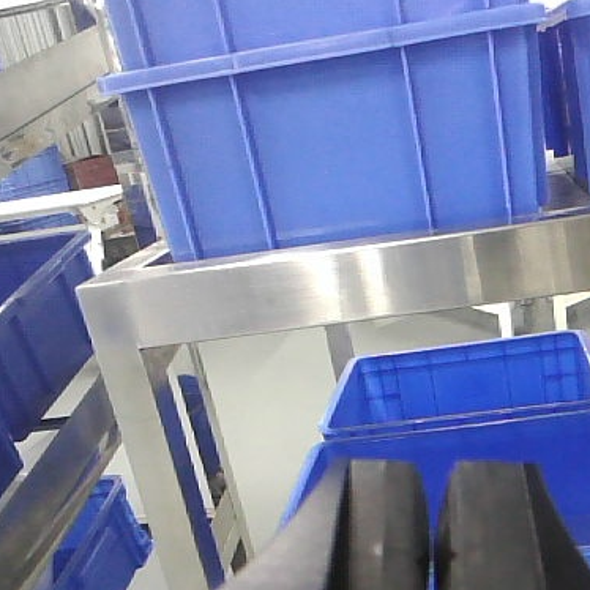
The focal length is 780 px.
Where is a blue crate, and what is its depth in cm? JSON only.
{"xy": [406, 123], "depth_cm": 61.6}
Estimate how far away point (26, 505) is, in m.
0.89
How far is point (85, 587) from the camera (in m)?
1.19
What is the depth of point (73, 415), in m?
1.00
